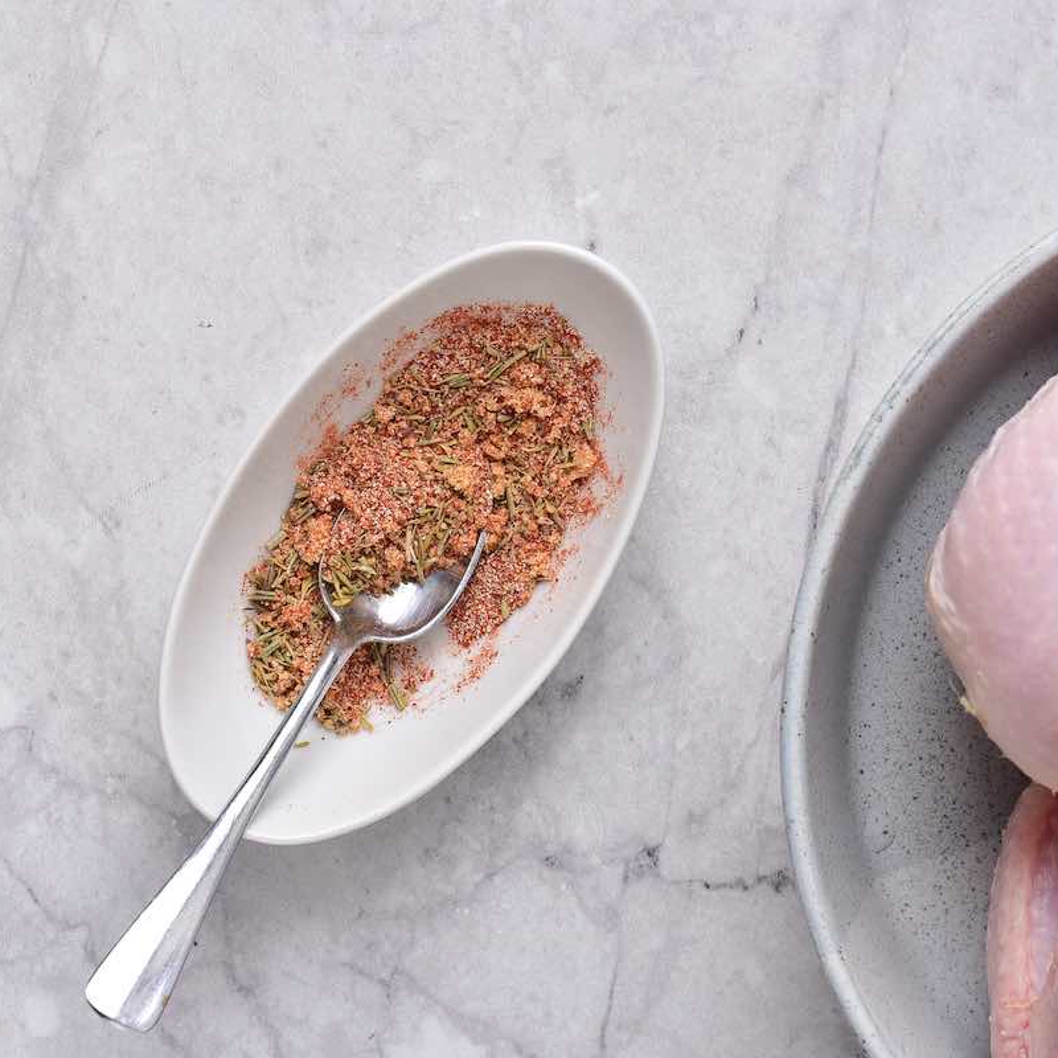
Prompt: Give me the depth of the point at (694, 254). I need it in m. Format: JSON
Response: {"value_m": 0.541}

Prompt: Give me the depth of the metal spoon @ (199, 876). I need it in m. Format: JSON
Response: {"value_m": 0.515}

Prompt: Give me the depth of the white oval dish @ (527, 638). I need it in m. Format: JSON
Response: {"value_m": 0.536}

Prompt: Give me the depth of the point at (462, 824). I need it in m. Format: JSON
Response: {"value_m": 0.543}

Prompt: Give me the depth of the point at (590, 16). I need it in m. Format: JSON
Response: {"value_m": 0.543}

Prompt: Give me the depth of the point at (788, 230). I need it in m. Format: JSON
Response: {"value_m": 0.539}

